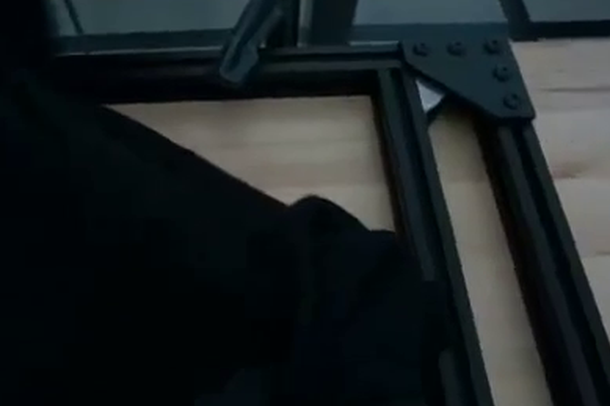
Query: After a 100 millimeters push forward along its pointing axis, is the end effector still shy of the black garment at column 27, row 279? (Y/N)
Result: N
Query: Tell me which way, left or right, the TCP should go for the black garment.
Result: left
